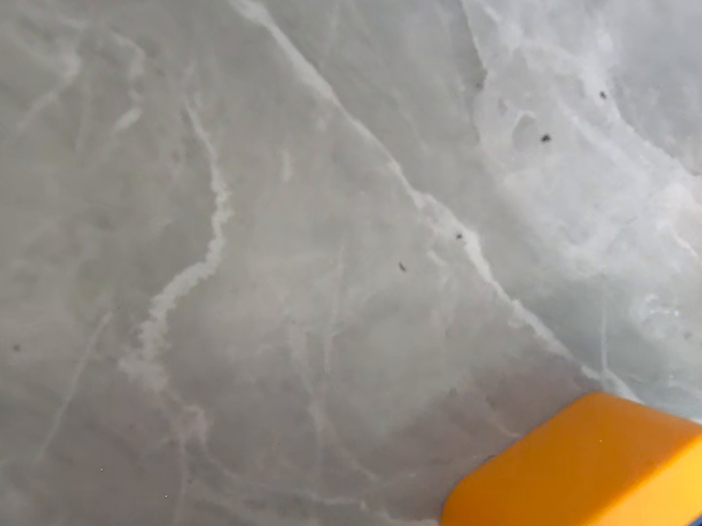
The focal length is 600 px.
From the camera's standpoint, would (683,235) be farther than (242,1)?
Yes

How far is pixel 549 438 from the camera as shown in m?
0.112

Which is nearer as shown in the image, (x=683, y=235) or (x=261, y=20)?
(x=261, y=20)

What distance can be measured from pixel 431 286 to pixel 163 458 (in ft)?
0.180

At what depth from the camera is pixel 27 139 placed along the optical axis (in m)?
0.094

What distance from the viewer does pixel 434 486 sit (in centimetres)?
11.2

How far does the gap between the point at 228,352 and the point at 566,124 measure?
0.256 ft

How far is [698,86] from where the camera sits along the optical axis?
131mm

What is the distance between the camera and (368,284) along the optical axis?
10.9 cm

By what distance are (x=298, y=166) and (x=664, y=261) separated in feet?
0.272

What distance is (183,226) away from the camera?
0.100m

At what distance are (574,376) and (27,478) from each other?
102mm

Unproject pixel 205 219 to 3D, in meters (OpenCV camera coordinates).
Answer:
(-0.023, -0.006, 0.101)

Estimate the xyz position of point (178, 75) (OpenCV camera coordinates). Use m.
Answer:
(-0.026, -0.027, 0.100)

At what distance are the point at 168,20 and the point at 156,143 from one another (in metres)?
0.017

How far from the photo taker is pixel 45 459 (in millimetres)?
93

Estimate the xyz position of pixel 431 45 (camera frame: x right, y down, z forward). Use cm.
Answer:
(1.5, -3.6, 11.3)

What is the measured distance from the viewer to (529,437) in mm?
115

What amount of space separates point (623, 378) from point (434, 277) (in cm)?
5.1

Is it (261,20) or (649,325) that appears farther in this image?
(649,325)

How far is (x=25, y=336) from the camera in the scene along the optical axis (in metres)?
0.093
